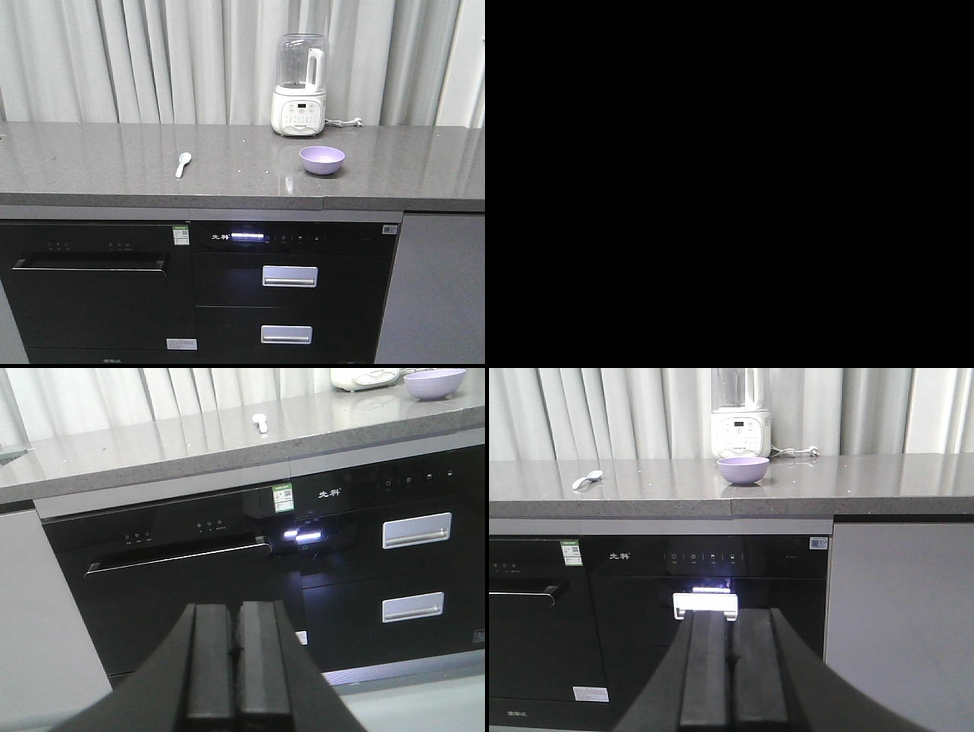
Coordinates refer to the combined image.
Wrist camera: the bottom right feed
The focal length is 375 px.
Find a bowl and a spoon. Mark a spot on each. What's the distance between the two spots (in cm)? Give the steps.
Bowl: pixel (744, 470), depth: about 91.1 cm
Spoon: pixel (595, 475), depth: about 108.0 cm
Gap in the image plane: about 42.3 cm
Depth gap = 108.0 - 91.1 = 16.9 cm
Total distance = sqrt(gap in the image plane^2 + depth gap^2) = sqrt(42.3^2 + 16.9^2) = 45.6 cm
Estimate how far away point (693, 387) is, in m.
1.397
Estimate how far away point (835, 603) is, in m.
0.907
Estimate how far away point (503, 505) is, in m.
0.896
